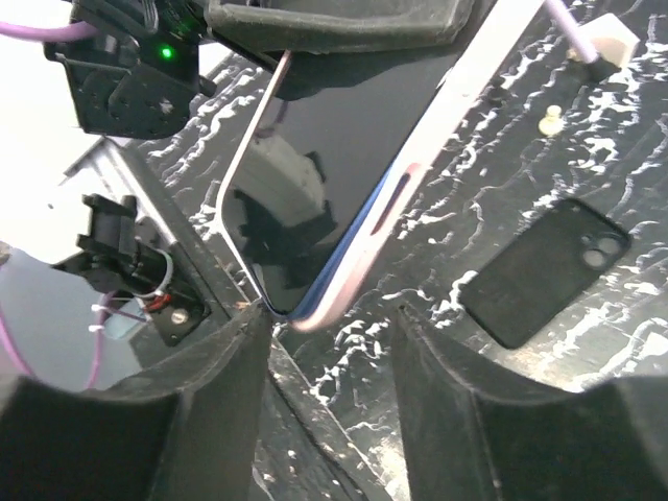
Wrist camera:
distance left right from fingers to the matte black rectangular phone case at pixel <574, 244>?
Roughly 22.6 centimeters right for the matte black rectangular phone case at pixel <574, 244>.
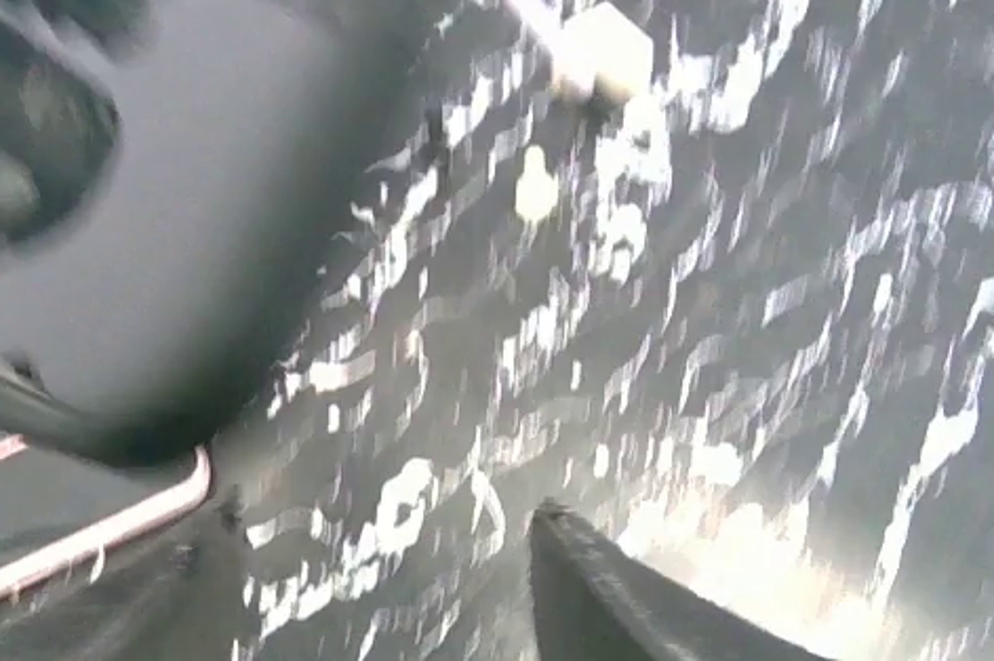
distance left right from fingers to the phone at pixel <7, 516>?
Roughly 20.1 centimeters left for the phone at pixel <7, 516>.
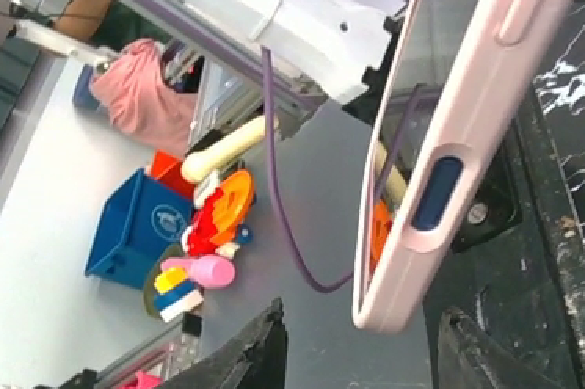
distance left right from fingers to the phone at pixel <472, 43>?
Roughly 1.7 centimeters right for the phone at pixel <472, 43>.
